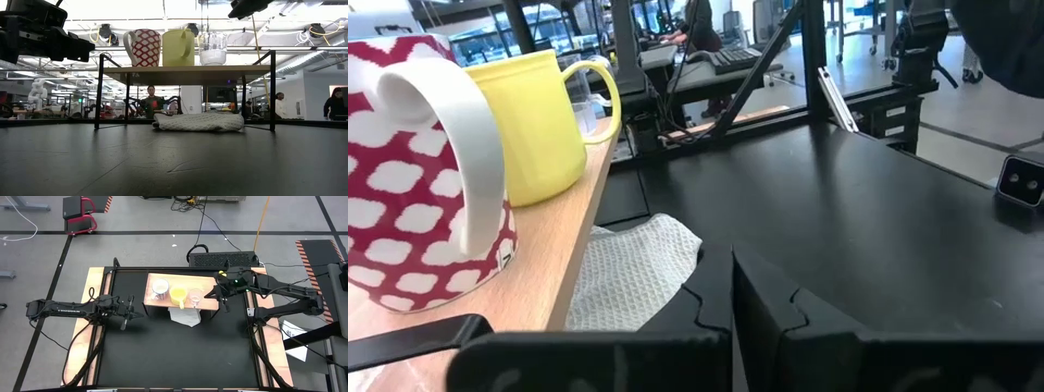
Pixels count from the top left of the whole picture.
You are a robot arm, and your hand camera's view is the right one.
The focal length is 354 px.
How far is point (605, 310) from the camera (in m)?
0.301
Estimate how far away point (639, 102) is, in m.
0.652
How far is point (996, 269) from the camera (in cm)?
28.7
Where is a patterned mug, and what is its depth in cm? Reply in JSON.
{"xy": [413, 186], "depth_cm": 12.9}
